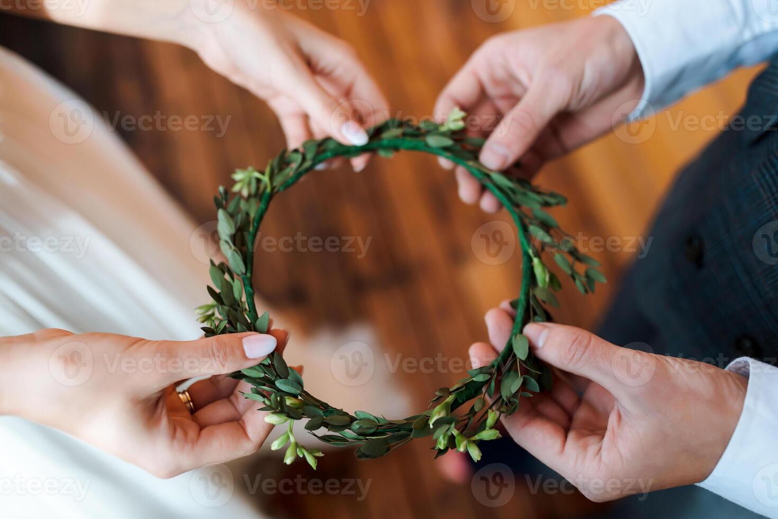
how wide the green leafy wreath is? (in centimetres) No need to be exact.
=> 22
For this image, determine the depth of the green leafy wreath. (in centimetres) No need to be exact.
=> 39
